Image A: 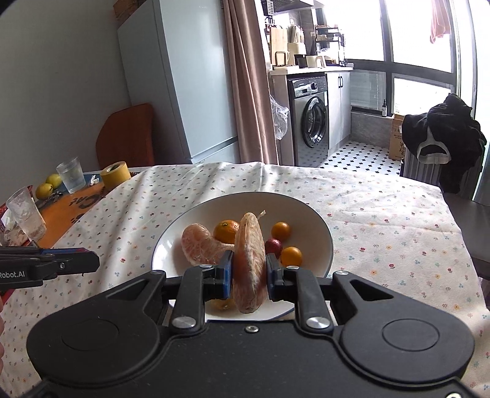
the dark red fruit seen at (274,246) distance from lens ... 25.7 cm
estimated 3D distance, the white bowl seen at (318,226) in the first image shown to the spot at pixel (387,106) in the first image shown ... 265.6 cm
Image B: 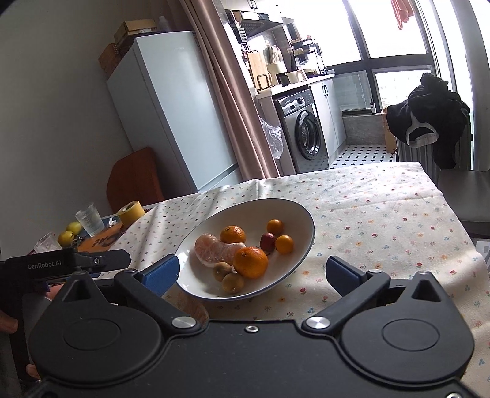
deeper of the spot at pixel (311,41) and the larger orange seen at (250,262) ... the spot at pixel (311,41)
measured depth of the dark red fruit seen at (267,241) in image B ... 31.3 cm
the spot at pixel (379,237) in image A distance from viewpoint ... 27.5 cm
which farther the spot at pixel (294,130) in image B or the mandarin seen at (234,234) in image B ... the spot at pixel (294,130) in image B
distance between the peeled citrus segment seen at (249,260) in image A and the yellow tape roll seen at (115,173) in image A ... 53.5 cm
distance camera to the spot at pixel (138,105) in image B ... 105.8 cm
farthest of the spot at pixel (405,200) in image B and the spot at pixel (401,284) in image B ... the spot at pixel (405,200) in image B
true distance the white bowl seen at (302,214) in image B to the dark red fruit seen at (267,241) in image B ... 6.3 cm
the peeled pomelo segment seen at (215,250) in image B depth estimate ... 32.6 cm
